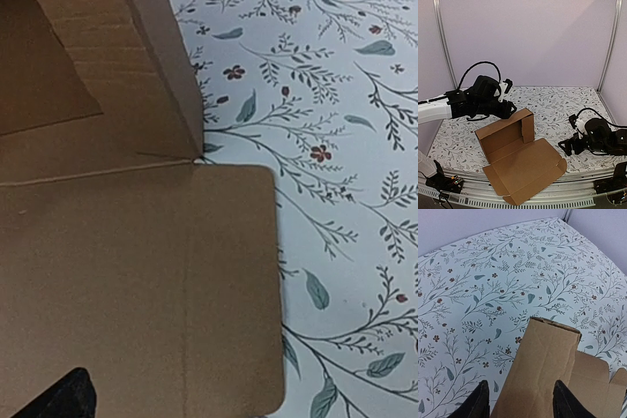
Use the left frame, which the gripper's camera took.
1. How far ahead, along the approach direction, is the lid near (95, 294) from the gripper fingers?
Around 13.1 centimeters to go.
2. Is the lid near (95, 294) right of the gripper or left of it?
I'm going with left.
